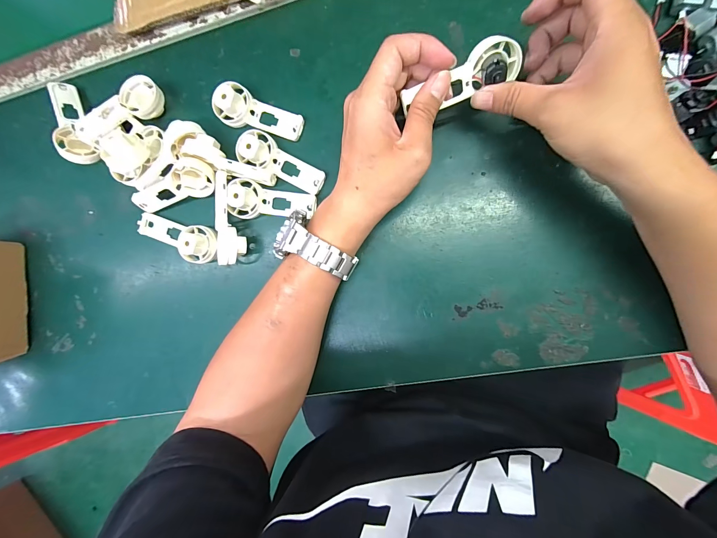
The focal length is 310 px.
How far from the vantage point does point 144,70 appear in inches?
13.28

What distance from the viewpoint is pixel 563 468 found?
22.3 centimetres

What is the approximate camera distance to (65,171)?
356 millimetres

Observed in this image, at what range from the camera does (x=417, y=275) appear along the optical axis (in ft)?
1.001

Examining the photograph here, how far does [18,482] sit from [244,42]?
5.987 feet

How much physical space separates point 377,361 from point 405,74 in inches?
10.09

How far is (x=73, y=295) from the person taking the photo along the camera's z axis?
36.6cm

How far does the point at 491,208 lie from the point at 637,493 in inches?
9.34

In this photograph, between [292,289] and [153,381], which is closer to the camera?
[292,289]

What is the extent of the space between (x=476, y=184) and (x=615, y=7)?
0.455ft

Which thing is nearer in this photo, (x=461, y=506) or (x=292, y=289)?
(x=461, y=506)

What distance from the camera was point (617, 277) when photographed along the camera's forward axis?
27.4cm

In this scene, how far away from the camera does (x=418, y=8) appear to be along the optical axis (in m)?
0.291

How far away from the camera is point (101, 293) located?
0.365m

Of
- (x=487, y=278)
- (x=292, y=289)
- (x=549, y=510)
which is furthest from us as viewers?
(x=487, y=278)

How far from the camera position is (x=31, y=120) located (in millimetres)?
373

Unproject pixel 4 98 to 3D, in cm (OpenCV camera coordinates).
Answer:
(-43.1, -20.7, 37.7)

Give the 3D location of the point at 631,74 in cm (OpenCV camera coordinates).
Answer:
(16.2, -11.5, 18.3)

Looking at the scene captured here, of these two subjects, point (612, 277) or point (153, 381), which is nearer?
point (612, 277)

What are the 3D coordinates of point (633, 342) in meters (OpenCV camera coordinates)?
(0.246, 0.066, 0.276)

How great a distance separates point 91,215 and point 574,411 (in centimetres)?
65.3

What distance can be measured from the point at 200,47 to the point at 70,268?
0.963ft

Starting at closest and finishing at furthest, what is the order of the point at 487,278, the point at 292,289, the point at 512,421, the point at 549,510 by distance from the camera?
1. the point at 549,510
2. the point at 292,289
3. the point at 487,278
4. the point at 512,421
